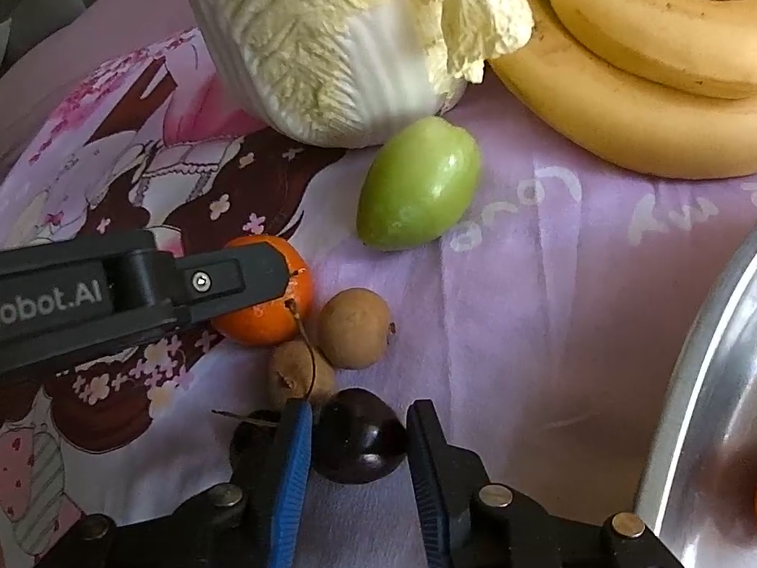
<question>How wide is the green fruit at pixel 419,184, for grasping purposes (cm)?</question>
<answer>3.6 cm</answer>
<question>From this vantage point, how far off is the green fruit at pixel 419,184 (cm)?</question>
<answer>14.3 cm</answer>
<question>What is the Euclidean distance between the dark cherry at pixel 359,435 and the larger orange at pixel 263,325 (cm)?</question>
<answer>5.1 cm</answer>
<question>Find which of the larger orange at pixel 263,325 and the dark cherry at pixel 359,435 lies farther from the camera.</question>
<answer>The larger orange</answer>
